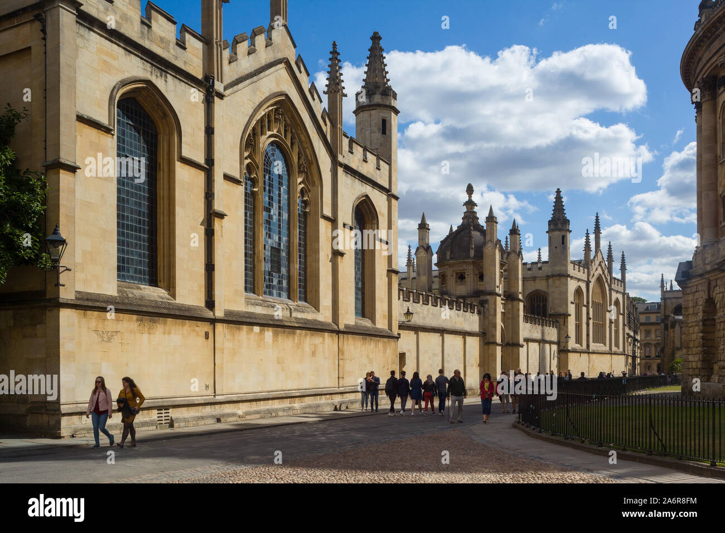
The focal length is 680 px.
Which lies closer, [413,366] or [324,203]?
[324,203]

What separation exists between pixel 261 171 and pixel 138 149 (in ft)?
17.9

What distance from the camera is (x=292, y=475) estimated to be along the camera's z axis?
953 cm

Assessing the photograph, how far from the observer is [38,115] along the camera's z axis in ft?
49.4

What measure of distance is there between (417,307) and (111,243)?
838 inches

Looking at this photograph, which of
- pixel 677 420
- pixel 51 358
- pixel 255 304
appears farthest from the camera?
pixel 255 304

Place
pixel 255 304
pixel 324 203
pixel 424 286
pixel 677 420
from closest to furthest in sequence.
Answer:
pixel 677 420, pixel 255 304, pixel 324 203, pixel 424 286

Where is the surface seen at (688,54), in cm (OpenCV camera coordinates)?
(1546, -1006, 3244)

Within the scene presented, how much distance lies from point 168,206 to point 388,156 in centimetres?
1604

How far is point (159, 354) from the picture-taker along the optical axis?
55.9ft

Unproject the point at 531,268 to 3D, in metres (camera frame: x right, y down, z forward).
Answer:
(16.12, 0.19, 65.12)

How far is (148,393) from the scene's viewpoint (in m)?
16.6

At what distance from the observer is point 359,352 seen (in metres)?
28.0

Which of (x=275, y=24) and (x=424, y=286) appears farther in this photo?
(x=424, y=286)

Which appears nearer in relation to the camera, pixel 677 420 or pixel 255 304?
pixel 677 420

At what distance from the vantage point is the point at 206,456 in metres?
11.7

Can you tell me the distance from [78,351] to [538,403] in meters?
10.5

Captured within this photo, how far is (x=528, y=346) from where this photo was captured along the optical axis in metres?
50.3

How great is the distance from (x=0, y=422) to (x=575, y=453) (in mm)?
11773

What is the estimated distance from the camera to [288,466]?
10.4 m

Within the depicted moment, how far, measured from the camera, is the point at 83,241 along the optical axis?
1512 cm

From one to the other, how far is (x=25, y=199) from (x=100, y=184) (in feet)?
7.12

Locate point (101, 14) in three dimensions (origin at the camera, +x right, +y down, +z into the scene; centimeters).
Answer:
(-612, -590, 1602)
